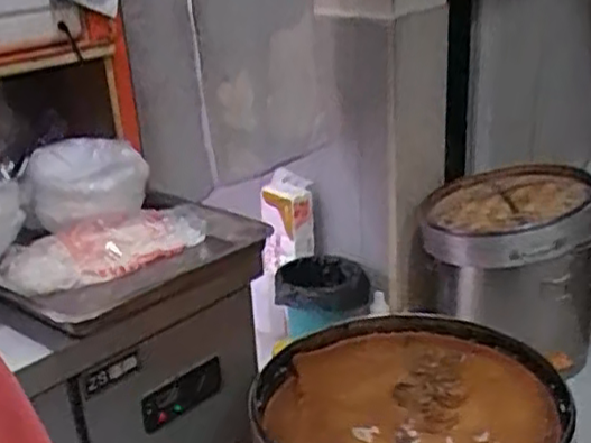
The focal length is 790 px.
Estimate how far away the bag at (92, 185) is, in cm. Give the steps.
Endpoints: (22, 197), (149, 166)
True size ≈ 17.6 cm
Size in pixels = √((149 − 22)² + (197 − 166)²) = 131 px
Distance = focal length × true size ÷ size in pixels = 790 × 17.6 ÷ 131 = 106.1 cm
